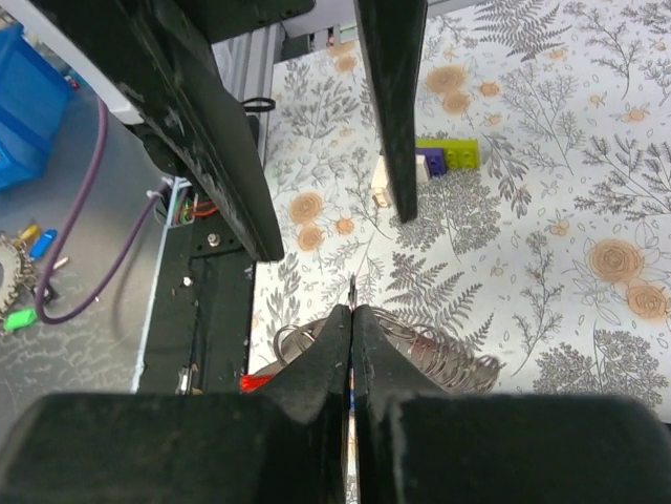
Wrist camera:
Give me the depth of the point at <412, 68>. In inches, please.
I'd say 4in.
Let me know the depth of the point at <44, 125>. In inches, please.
Somewhere near 28in.
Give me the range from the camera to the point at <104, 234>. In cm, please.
59cm.
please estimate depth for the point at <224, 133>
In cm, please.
That's 13cm.
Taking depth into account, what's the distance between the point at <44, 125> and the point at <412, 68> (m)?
The distance is about 0.78m.
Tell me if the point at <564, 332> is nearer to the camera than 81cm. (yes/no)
Yes
